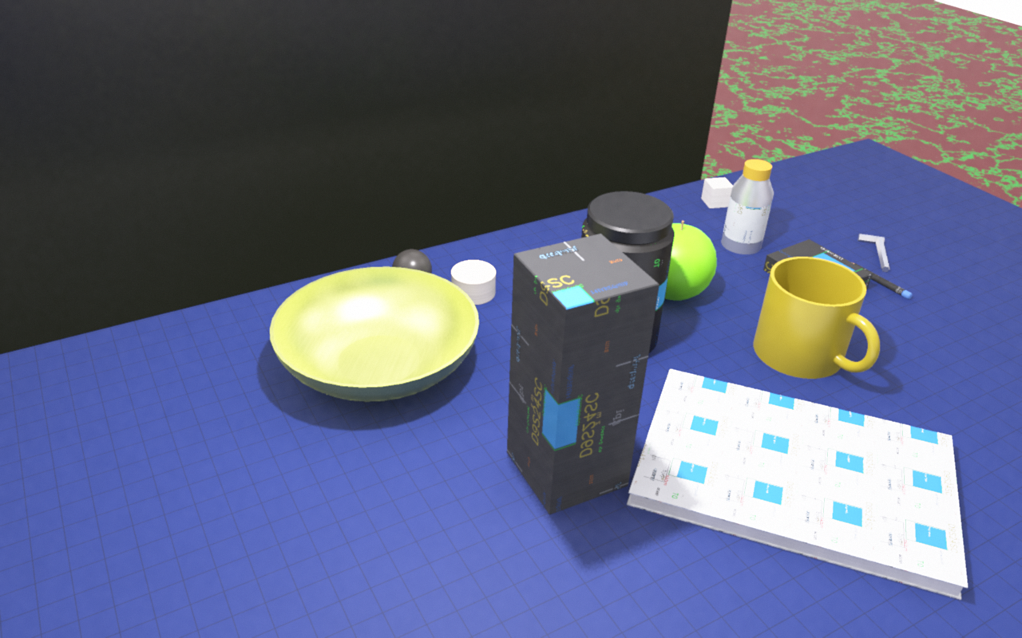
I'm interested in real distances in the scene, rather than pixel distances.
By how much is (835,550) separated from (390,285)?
1.565 ft

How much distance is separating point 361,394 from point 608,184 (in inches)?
37.76

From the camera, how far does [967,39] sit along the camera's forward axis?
14.946ft

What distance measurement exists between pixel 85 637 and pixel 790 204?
3.008 feet

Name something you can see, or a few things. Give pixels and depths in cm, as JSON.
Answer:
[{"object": "cube", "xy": [716, 192], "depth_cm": 106.2}, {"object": "pen", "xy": [889, 285], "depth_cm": 92.3}]

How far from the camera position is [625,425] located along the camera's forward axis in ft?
2.06

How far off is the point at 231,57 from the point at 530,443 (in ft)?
2.42

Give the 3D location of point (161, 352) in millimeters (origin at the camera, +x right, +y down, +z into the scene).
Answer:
(-335, 33, 797)

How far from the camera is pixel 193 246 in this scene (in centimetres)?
120.7

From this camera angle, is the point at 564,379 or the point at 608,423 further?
the point at 608,423

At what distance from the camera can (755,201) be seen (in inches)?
37.02

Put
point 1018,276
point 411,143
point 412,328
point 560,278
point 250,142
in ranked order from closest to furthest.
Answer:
point 560,278
point 412,328
point 1018,276
point 250,142
point 411,143

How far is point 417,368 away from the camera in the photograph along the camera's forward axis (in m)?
0.78

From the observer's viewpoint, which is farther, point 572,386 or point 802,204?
point 802,204

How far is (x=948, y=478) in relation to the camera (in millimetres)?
670

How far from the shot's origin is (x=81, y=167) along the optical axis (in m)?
1.07

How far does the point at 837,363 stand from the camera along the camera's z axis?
0.78m

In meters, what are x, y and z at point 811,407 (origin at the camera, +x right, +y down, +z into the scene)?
(0.266, 0.079, 0.736)
